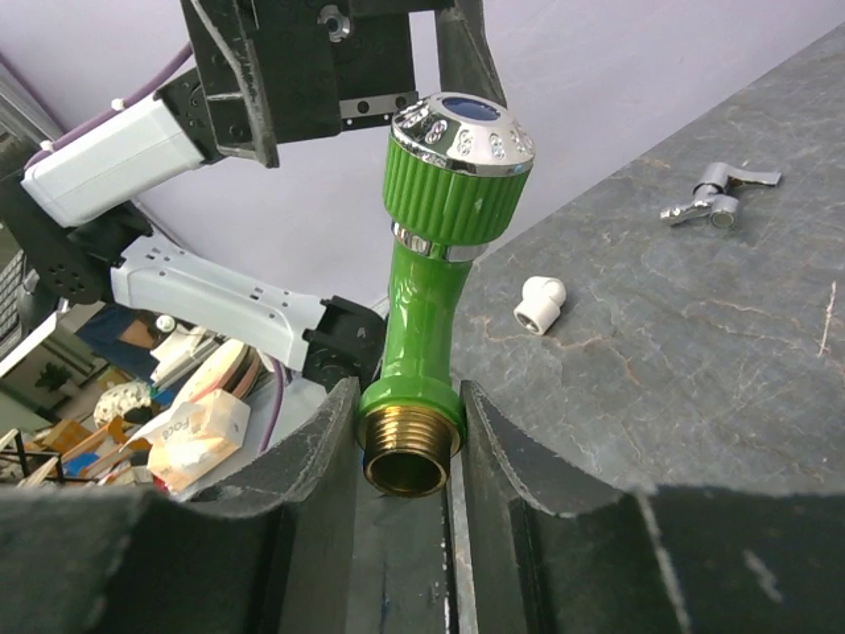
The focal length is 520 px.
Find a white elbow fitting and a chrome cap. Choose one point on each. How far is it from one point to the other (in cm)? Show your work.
White elbow fitting: at (544, 293), depth ≈ 51.8 cm
Chrome cap: at (458, 132), depth ≈ 12.1 cm
Difference across the image ≈ 11.7 cm
Depth difference = 51.8 - 12.1 = 39.7 cm
Total distance = √(difference across the image² + depth difference²) = √(11.7² + 39.7²) = 41.4 cm
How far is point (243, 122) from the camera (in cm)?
23.4
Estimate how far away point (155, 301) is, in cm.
48.1
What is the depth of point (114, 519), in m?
0.034
